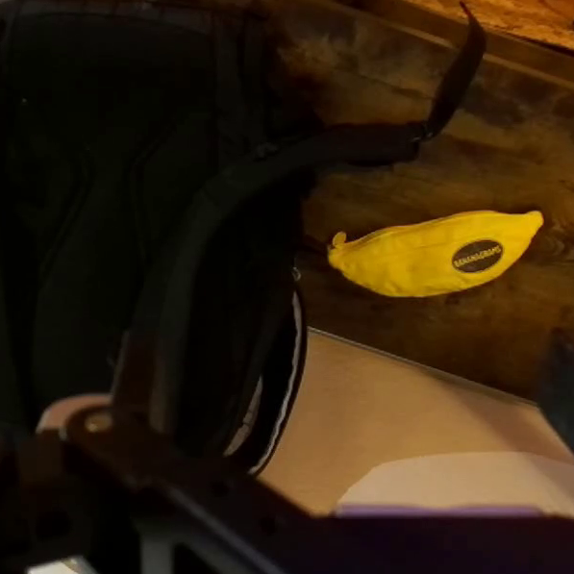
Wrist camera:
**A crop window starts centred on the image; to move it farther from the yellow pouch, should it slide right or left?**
Left.

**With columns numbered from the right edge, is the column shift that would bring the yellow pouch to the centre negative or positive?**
Positive.

